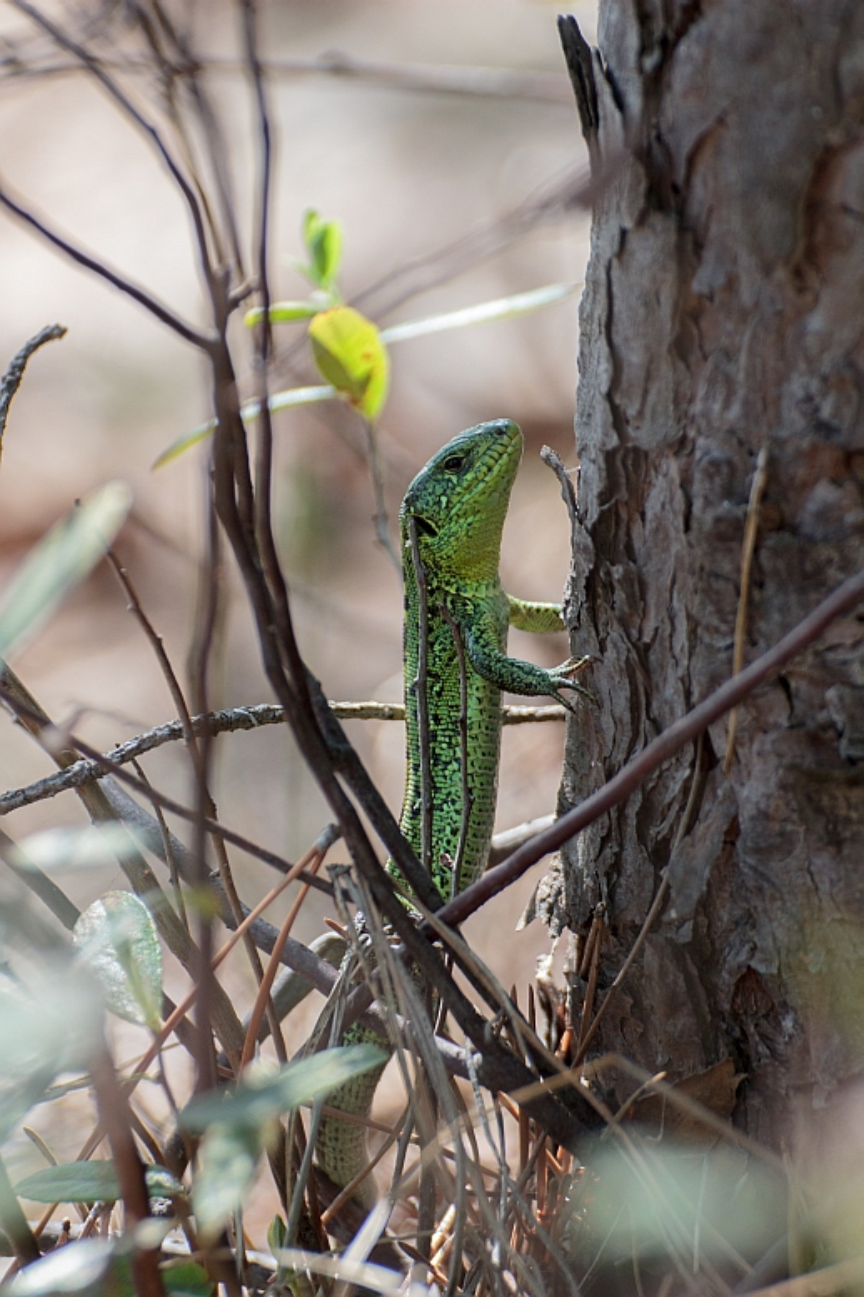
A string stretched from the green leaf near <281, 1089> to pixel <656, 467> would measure 113 millimetres.
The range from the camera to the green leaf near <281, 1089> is 190 millimetres.
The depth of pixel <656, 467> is 241 millimetres.
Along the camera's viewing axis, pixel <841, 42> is 215 millimetres out.
